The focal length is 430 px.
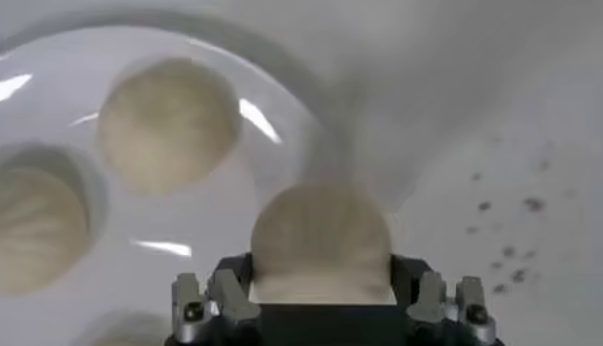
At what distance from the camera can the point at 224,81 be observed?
286mm

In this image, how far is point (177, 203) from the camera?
0.986 ft

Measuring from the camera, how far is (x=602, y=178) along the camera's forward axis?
35.1 centimetres

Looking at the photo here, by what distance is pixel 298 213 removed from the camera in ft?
0.75

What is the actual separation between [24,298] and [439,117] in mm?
323

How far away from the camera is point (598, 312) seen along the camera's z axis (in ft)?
1.16

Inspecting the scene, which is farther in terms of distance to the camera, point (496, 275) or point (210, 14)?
point (496, 275)

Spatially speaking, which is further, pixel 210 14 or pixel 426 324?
pixel 210 14

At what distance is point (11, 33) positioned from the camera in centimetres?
29.1

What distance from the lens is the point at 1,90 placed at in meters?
0.27

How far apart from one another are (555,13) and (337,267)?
285 millimetres

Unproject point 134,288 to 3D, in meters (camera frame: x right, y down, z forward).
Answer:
(-0.116, 0.080, 0.299)

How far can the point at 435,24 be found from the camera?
33.1cm

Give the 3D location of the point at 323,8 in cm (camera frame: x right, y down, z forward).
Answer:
(1.6, -12.3, 31.9)

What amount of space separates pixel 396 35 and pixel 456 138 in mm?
92

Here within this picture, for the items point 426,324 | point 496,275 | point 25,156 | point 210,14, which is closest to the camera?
point 426,324

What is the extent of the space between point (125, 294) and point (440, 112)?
0.873 ft

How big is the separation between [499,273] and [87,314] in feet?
1.01

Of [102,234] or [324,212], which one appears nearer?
[324,212]

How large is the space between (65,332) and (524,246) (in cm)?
34.5

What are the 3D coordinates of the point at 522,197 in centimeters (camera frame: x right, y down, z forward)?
(17.6, 1.9, 34.3)

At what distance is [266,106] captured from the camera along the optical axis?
0.953 feet

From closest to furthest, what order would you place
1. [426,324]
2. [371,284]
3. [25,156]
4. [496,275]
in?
1. [426,324]
2. [371,284]
3. [25,156]
4. [496,275]
